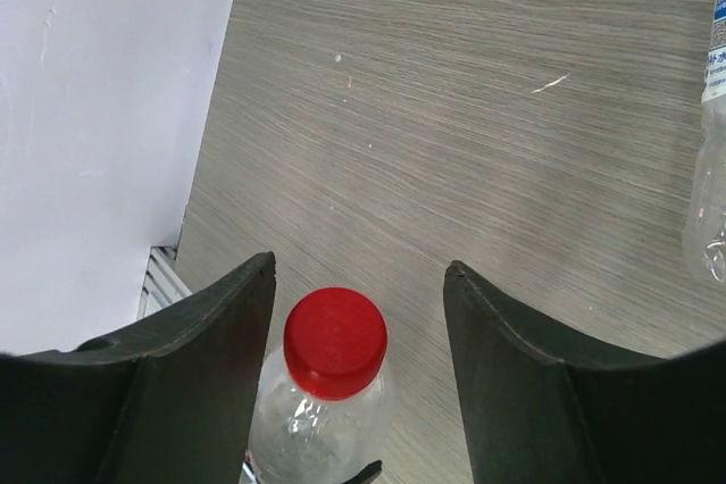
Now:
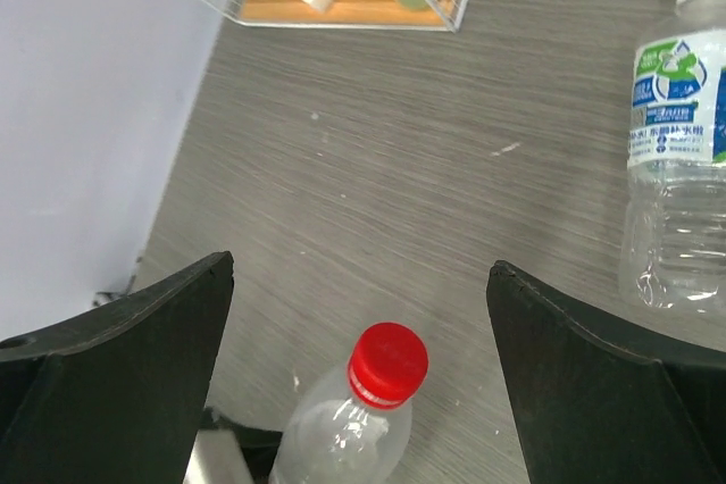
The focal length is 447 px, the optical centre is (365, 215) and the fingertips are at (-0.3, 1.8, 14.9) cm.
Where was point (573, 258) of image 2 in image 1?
[630, 215]
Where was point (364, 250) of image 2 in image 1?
[392, 205]
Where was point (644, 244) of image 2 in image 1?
[718, 202]
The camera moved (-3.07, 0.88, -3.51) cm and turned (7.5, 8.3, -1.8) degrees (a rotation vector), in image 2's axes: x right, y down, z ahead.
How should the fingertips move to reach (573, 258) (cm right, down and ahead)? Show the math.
Same point in image 1: (630, 215)
Lens distortion: small
Without the rotation = (630, 215) rotated by (-7.5, -8.3, 1.8) degrees = (550, 279)
Disparity in x = 550 − 573 = -23 px
Pixels from centre = 550 − 365 = 185 px
Depth = (focal length × move right − pixels from centre × move ahead) ÷ disparity = (447 × (-3.07) − 185 × (-3.51)) ÷ (-23) = (-1372.29 − (-649.35)) ÷ (-23) = -722.94 ÷ (-23) = 31.4 cm
Right of the camera = (x − centre x) × depth ÷ focal length = (573 − 365) × 31.4 ÷ 447 = 14.6 cm
Down from the camera = (y − centre y) × depth ÷ focal length = (258 − 215) × 31.4 ÷ 447 = 3.0 cm
Offset = (right, down, depth) − fingertips = (14.6, 3.0, 31.4) − (-0.3, 1.8, 14.9) = (14.9, 1.2, 16.5) cm
Between the fingers? no
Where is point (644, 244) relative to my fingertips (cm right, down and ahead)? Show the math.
Same point in image 1: (718, 202)
Lens distortion: small
Without the rotation = (718, 202) rotated by (-7.5, -8.3, 1.8) degrees = (624, 268)
Disparity in y = 268 − 244 = 24 px
Pixels from centre = 268 − 215 = 53 px
Depth = (focal length × move down − pixels from centre × move ahead) ÷ disparity = (447 × 0.88 − 53 × (-3.51)) ÷ 24 = (393.36 − (-186.03)) ÷ 24 = 579.39 ÷ 24 = 24.1 cm
Right of the camera ≈ 15.3 cm
Down from the camera ≈ 1.6 cm
Offset = (right, down, depth) − fingertips = (15.3, 1.6, 24.1) − (-0.3, 1.8, 14.9) = (15.6, -0.2, 9.2) cm
Between the fingers? no
